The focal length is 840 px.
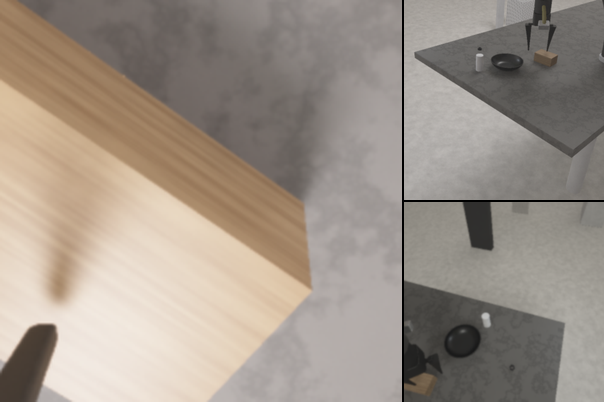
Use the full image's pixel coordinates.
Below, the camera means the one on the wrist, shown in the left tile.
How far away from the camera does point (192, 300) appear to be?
163 mm

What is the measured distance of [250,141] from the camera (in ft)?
0.615

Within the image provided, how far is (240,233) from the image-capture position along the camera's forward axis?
159mm

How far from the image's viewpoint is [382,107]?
0.596 ft

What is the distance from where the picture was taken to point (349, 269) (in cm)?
20.1

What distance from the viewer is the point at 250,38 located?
0.177 metres

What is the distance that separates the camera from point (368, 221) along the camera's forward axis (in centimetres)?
19.4

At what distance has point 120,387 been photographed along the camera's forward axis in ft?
0.569
